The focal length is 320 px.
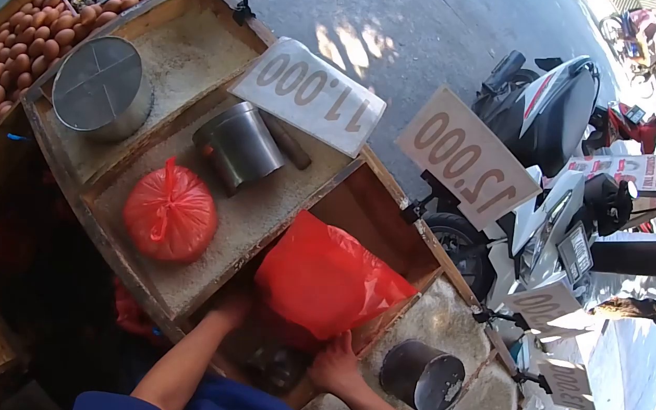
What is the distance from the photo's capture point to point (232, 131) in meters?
0.552

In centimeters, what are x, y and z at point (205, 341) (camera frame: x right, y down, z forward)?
(-19.5, 21.2, 44.7)

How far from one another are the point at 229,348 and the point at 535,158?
1420 millimetres

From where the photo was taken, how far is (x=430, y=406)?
51.9 centimetres

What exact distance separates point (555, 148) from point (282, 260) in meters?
1.329

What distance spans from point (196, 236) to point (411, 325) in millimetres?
473

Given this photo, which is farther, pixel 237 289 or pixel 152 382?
pixel 237 289

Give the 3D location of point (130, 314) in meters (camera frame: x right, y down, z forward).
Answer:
(-0.443, 0.231, 0.587)

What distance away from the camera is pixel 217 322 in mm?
496

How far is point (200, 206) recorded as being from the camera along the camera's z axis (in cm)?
53.3

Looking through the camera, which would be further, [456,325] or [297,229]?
[456,325]

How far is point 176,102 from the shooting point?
2.061ft

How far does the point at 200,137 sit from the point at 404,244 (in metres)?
0.492

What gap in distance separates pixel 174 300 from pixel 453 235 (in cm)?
120.0

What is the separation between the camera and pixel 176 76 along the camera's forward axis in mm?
642

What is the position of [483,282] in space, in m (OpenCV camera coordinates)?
(0.683, 0.323, 1.261)

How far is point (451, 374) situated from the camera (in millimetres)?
543

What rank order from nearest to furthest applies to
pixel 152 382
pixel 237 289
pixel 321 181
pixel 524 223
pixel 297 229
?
pixel 152 382, pixel 297 229, pixel 237 289, pixel 321 181, pixel 524 223

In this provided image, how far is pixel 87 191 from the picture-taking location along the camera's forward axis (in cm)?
47.9

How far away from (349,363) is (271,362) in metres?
0.277

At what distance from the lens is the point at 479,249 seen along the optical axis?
4.054 feet

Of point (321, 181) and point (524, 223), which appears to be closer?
point (321, 181)

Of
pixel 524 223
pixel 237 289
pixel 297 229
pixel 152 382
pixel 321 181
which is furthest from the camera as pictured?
pixel 524 223
